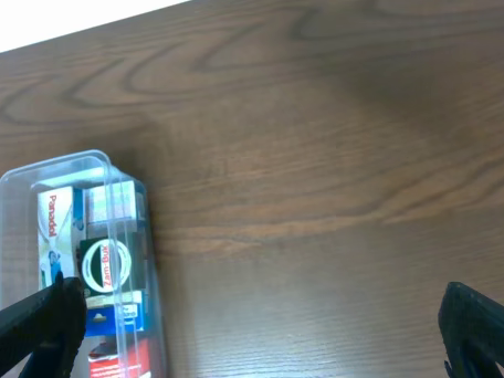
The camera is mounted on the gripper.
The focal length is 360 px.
(1) How deep is the container @ (72, 202) relative to the fingertips, in the gripper's pointing direction?
Solution: Roughly 27.9 cm.
(2) From the wrist camera view, is the container @ (72, 202) on the gripper's left side? Yes or no?
Solution: yes
